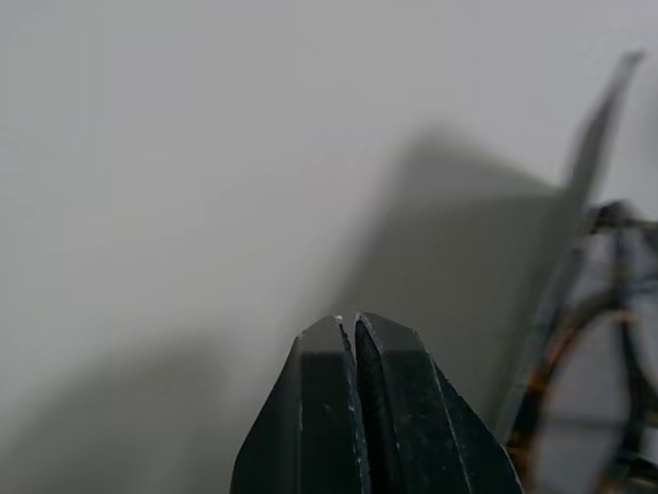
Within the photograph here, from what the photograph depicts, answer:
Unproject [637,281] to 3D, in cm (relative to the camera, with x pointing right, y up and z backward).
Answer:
(7.9, -0.9, -15.0)

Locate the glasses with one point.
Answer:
[621,411]

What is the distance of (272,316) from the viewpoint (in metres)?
0.12

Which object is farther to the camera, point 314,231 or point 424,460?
point 314,231

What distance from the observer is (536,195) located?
164 mm

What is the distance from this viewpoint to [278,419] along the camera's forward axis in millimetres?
67

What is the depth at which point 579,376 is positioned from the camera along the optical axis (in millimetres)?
131

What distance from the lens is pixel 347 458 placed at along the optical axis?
6.1 cm

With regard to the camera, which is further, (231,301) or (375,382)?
(231,301)

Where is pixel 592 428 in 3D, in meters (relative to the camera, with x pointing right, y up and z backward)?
(0.059, -0.041, -0.127)

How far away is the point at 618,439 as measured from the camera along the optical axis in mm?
129

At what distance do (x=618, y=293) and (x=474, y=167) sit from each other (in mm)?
50

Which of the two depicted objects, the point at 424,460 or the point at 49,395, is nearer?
the point at 424,460

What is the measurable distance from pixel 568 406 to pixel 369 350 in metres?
0.07

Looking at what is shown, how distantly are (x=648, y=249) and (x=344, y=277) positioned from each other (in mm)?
84

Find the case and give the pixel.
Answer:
(601, 136)

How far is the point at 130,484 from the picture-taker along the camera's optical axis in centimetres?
9.8

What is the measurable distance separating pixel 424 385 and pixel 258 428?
0.02 meters

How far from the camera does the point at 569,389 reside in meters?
0.13
